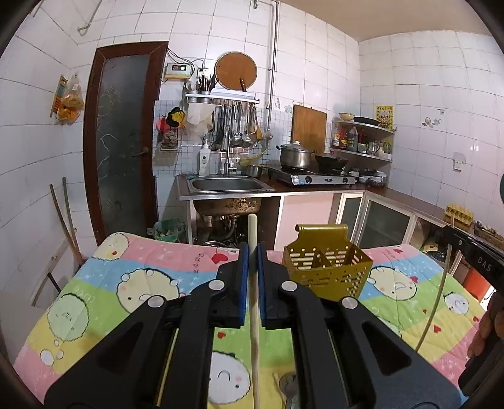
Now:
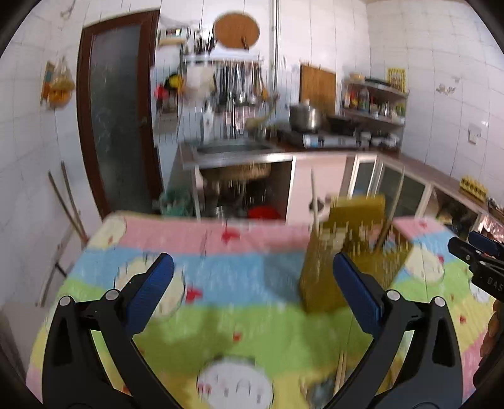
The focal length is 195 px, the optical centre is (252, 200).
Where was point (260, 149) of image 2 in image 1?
[252, 186]
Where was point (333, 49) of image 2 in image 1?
[325, 90]
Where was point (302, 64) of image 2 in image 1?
[295, 105]
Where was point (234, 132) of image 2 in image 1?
[228, 169]
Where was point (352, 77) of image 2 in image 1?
[342, 116]
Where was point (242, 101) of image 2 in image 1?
[237, 139]
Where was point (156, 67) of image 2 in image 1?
[160, 99]
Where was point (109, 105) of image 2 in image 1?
[114, 130]
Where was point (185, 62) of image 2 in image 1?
[187, 98]
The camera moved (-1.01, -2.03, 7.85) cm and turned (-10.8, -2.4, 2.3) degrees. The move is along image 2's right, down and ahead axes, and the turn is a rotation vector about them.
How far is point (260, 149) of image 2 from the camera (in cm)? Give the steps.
Match in image 1: (252, 186)
Lens distortion: small
Without the rotation = (252, 186) rotated by (10.8, 2.4, -2.3) degrees = (259, 148)
Disparity in x = 259 - 260 = -1 px, too small to triangulate
Depth by eye ≈ 112.8 cm
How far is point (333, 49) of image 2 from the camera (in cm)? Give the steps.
Match in image 1: (325, 90)
Lens distortion: too large to triangulate
Depth by eye ≈ 137.5 cm
